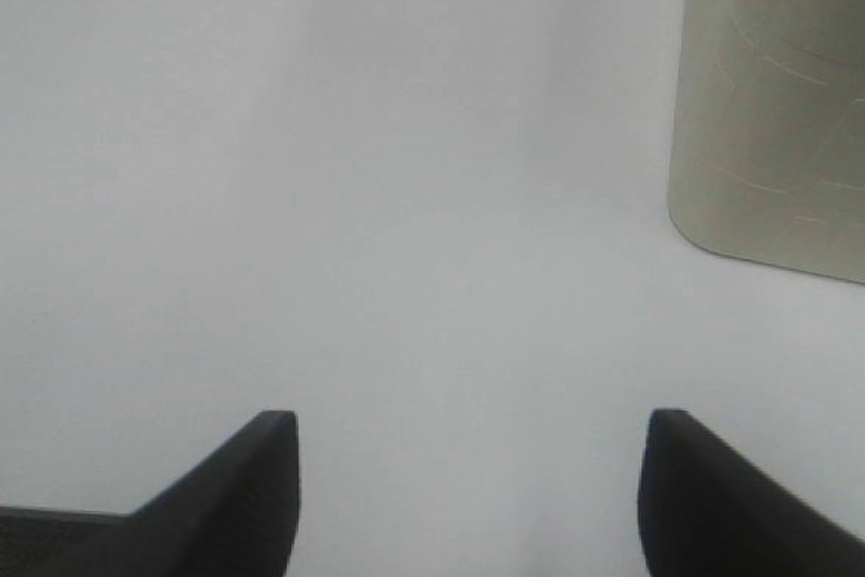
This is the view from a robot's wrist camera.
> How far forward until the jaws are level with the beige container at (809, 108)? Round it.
19 cm
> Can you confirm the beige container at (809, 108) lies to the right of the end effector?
Yes
